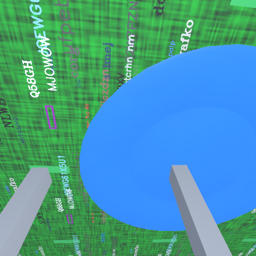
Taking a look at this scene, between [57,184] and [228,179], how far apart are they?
22.2 centimetres

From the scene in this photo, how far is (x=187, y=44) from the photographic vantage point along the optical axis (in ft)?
0.42

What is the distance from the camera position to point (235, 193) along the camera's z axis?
21.9cm

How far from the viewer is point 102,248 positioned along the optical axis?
0.30 metres

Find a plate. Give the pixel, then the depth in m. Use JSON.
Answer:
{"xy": [199, 128], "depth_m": 0.166}

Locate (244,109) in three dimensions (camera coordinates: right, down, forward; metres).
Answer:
(0.111, -0.018, 0.154)

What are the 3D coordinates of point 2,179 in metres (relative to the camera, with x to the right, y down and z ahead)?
(-0.155, 0.062, 0.197)

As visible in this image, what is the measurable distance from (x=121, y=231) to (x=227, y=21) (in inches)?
12.25

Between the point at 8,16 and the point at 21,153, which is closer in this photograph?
the point at 8,16

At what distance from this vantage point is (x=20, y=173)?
0.19m

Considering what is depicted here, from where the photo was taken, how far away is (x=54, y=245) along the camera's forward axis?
287mm

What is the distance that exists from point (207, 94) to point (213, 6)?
0.210 ft

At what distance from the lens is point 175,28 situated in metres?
0.12

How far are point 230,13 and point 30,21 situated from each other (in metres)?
0.15

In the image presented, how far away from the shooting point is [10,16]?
0.11 m

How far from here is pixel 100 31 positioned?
121 millimetres

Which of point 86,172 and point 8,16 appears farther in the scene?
point 86,172
